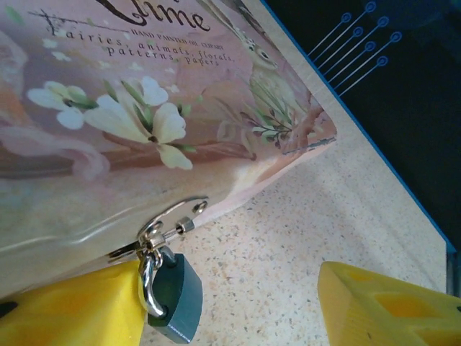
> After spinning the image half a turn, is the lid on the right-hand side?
yes
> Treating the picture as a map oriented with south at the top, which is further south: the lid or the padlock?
the lid
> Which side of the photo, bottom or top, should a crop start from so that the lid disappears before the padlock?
top
